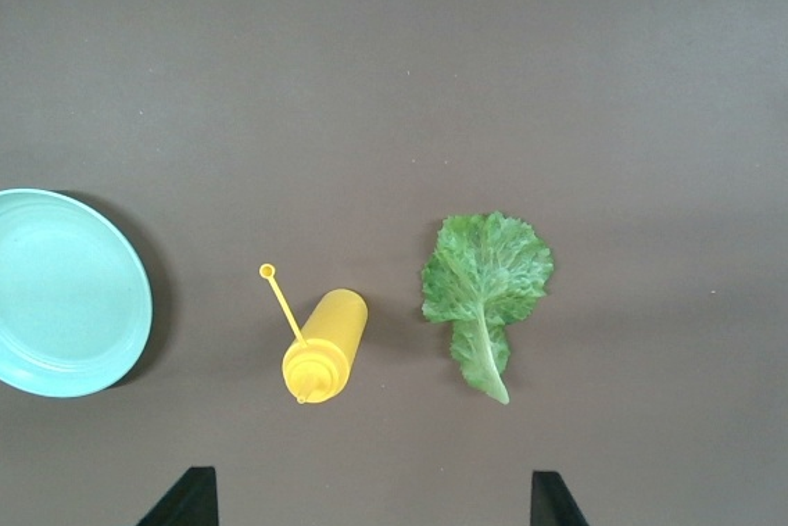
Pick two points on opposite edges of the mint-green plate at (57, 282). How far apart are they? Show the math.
True size ~ 19.5 cm
Edges: (59, 194), (59, 396)
Size in the image = 396 - 194 = 202 px
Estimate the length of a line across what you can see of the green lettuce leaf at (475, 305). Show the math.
True size ~ 13.9 cm
Edges: (456, 360), (506, 217)
Size in the image = sqrt((506 - 456)**2 + (360 - 217)**2) = 151 px
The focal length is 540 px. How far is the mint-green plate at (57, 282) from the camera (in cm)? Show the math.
Depth = focal length * true size / size in the image = 540 * 19.5 / 202 = 52.1 cm
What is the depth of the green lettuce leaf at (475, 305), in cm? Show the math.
Depth = focal length * true size / size in the image = 540 * 13.9 / 151 = 49.7 cm
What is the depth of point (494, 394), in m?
0.48
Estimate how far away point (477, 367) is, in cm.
48.8
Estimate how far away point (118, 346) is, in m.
0.52
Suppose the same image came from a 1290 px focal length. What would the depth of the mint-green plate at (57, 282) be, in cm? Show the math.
Depth = focal length * true size / size in the image = 1290 * 19.5 / 202 = 124.5 cm
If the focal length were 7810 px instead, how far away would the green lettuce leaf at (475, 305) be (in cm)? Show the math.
Depth = focal length * true size / size in the image = 7810 * 13.9 / 151 = 718.9 cm
